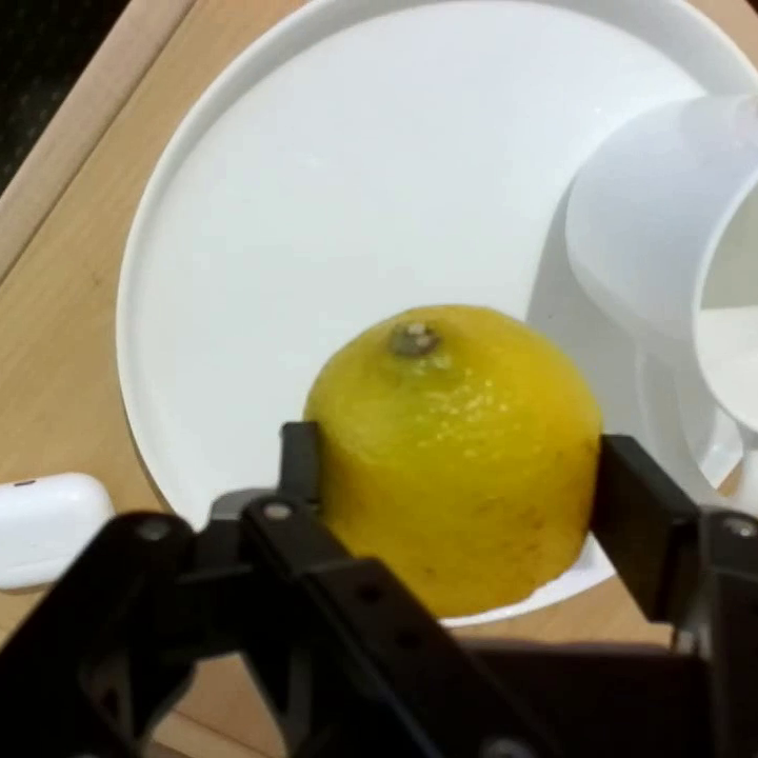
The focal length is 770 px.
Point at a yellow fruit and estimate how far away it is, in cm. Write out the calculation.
Location: (451, 406)
Edge pixels: (435, 306), (485, 610)
Span in the image = √((485 - 435)² + (610 - 306)²) = 308 px
Real span ≈ 6.4 cm
Distance = focal length × real span / span in the image = 770 × 6.4 / 308 = 16.0 cm
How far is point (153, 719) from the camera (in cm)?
11.0
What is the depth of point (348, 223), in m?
0.300
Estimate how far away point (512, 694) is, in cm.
7.8
